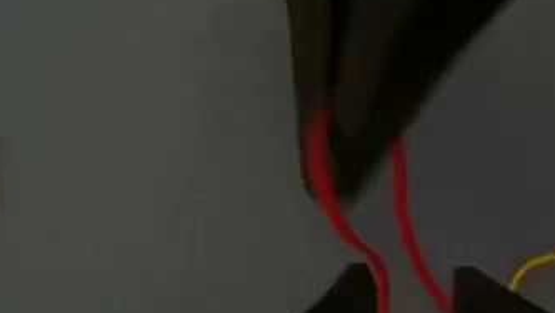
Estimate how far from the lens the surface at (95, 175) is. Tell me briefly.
Maybe 8.6 inches.

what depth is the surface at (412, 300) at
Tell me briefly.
Estimated at 6.6 inches.

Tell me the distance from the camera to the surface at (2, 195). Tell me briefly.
Close to 8.8 inches.

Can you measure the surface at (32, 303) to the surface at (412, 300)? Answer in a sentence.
I get 5.2 inches.

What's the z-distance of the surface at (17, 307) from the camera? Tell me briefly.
Maybe 8.0 inches.

